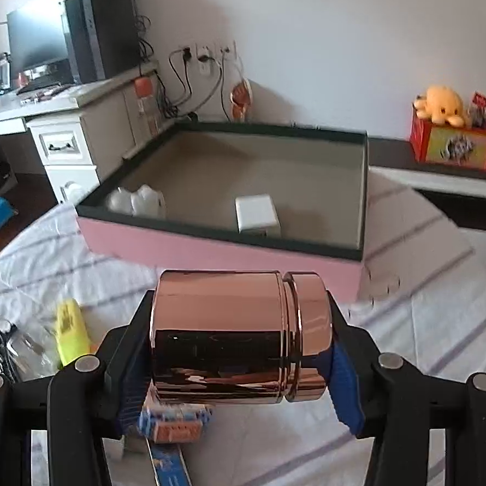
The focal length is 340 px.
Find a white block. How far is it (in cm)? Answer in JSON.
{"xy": [256, 213], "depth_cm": 33.1}
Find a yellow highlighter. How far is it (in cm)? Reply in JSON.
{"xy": [70, 330], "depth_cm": 22.6}
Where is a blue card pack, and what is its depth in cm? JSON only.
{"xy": [177, 463], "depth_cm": 15.7}
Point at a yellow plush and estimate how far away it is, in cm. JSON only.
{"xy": [444, 105], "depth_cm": 94.6}
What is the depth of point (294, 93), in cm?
128.9
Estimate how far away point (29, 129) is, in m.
1.103
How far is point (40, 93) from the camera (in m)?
1.151
